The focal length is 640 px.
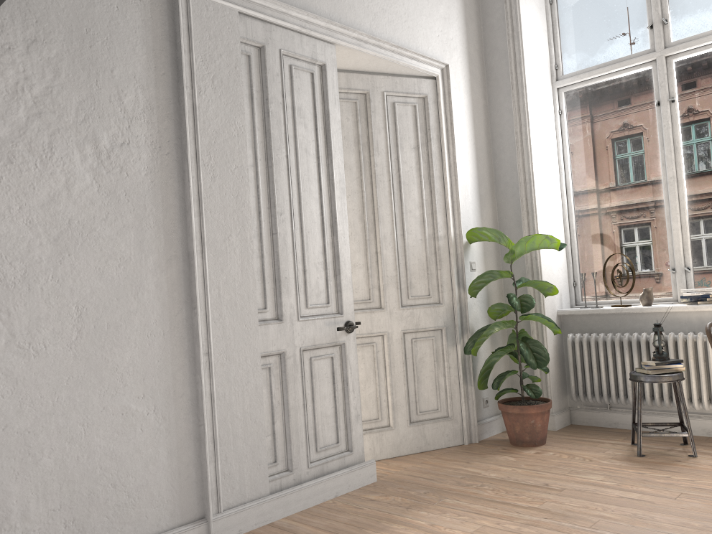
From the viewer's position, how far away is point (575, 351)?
202 inches

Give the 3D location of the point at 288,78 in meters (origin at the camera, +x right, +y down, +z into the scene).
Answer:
(-0.41, -1.14, 3.85)

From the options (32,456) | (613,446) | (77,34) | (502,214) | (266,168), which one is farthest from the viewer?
(502,214)

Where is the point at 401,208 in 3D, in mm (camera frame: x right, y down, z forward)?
(337, -436, 4745)

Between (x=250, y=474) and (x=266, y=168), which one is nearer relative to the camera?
(x=250, y=474)

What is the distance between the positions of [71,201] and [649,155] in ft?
13.9

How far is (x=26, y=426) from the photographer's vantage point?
260 centimetres

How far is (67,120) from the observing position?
282 centimetres

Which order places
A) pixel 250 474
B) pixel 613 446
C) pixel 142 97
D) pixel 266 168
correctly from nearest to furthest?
pixel 142 97, pixel 250 474, pixel 266 168, pixel 613 446

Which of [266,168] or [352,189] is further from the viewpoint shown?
[352,189]

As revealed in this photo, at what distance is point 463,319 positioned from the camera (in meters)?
4.87

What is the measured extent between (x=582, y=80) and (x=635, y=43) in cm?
47

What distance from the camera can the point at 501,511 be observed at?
333 cm

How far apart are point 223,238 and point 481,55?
3163 mm

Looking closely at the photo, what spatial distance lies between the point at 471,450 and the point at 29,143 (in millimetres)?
3473

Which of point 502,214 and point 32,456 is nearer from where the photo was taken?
point 32,456

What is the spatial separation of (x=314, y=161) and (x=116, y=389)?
182 cm

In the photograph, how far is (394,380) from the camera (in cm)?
461

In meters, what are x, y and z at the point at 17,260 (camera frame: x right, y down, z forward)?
(-1.39, -0.03, 2.62)

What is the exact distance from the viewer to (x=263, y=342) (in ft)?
11.6

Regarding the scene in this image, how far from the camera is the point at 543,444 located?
462 cm

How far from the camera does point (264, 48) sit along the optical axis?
370 cm

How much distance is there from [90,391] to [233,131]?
1.53m
